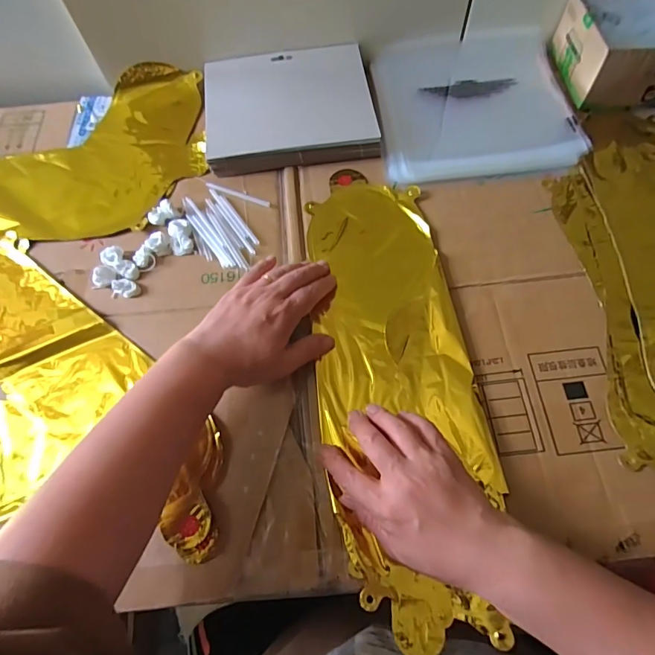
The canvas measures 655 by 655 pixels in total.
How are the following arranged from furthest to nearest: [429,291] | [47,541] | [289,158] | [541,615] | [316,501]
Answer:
[289,158] → [429,291] → [316,501] → [541,615] → [47,541]

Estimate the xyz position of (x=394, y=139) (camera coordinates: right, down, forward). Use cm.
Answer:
(7.9, -22.0, 51.0)

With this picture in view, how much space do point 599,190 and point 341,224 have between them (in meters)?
0.282

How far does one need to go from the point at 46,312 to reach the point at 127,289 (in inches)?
3.12

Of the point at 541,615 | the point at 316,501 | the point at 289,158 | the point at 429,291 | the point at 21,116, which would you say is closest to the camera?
the point at 541,615

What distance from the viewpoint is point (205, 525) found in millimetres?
348

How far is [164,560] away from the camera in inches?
13.20

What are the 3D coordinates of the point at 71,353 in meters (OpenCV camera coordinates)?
(-0.243, 0.025, 0.415)

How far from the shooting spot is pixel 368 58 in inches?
22.44

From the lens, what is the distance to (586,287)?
0.424 m

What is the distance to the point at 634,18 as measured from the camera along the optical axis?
509 mm

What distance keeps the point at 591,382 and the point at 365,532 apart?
238 mm

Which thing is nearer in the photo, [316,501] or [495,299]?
[316,501]

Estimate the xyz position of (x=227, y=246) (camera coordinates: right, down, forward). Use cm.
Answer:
(-10.4, -8.4, 45.5)

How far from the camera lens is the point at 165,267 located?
1.488ft

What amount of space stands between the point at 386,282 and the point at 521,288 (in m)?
0.132

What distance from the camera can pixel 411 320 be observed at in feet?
1.348

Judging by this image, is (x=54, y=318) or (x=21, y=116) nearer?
(x=54, y=318)

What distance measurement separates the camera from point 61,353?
1.362ft

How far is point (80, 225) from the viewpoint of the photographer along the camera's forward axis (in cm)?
48.2

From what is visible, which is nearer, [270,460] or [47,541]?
[47,541]

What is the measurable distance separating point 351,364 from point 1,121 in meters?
0.561

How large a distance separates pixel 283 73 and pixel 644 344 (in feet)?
1.636
